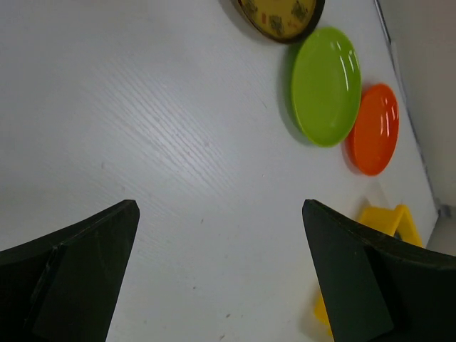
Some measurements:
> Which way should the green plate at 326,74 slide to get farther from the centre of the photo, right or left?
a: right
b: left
a: right
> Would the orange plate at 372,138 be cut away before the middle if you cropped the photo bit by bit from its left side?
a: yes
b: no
b: no
